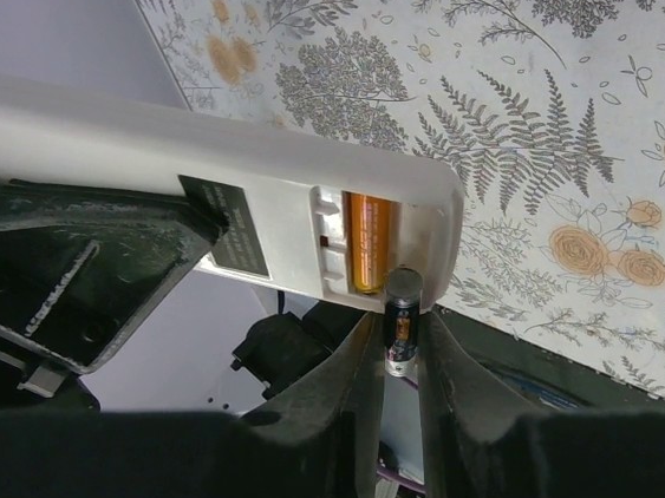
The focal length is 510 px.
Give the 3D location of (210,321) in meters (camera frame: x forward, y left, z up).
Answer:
(0.839, 0.188, -0.115)

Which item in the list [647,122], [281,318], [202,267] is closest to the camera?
[202,267]

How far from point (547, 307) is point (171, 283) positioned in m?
0.30

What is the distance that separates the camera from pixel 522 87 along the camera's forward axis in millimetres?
273

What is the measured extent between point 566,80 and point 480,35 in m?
0.06

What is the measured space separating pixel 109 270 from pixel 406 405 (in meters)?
0.60

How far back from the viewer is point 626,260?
0.29 meters

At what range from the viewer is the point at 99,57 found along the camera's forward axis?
2.099ft

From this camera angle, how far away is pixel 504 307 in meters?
0.40

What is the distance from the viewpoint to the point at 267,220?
0.438 feet

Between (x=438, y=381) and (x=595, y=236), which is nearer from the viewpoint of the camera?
(x=438, y=381)

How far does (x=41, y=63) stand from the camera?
60.6cm

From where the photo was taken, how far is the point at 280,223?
0.13 meters

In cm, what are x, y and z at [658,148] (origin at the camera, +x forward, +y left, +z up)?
(23.4, -16.2, 5.1)

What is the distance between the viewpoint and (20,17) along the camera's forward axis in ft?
1.92

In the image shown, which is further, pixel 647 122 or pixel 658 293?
pixel 658 293

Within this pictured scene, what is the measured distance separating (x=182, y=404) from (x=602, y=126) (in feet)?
2.51

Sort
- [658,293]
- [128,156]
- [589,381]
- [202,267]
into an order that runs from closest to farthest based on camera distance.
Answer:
1. [128,156]
2. [202,267]
3. [658,293]
4. [589,381]

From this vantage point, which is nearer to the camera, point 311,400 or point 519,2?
point 311,400

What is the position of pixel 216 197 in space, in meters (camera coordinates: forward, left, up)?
(0.132, 0.028, 0.013)

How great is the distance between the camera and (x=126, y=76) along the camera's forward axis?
0.66 metres

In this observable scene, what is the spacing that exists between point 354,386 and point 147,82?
67.5cm

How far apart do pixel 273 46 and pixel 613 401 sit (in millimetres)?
393
